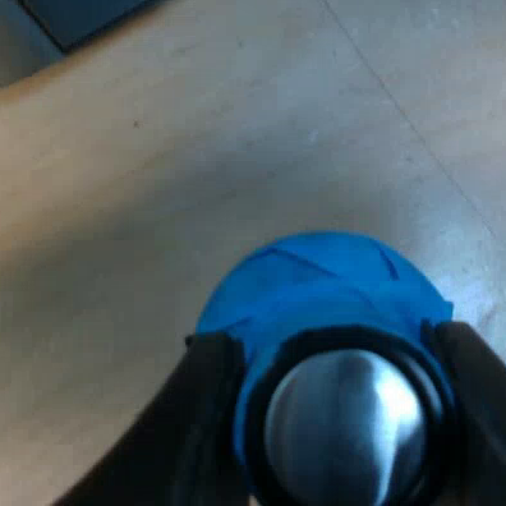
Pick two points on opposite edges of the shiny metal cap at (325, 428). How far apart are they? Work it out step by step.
Real size ≈ 1.8 cm
Edge pixels: (265, 428), (426, 428)
Size in the image = 426 − 265 = 161 px
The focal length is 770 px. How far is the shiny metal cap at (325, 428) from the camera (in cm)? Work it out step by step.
Depth = focal length × real size ÷ size in the image = 770 × 1.8 ÷ 161 = 8.6 cm
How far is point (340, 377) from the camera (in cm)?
8.9
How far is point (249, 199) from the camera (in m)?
0.156
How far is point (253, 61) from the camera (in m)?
0.158
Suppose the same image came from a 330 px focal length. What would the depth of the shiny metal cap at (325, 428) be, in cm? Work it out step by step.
Depth = focal length × real size ÷ size in the image = 330 × 1.8 ÷ 161 = 3.7 cm
